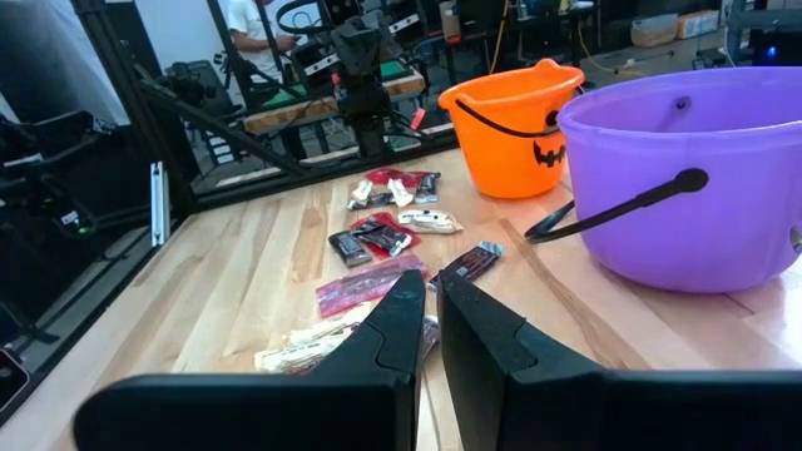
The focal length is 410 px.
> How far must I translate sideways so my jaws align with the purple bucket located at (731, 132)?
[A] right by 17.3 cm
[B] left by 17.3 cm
A
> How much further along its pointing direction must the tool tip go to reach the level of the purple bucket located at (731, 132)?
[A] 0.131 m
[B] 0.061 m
A
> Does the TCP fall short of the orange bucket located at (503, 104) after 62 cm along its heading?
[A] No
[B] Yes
A
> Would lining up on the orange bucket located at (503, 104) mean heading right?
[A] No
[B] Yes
B
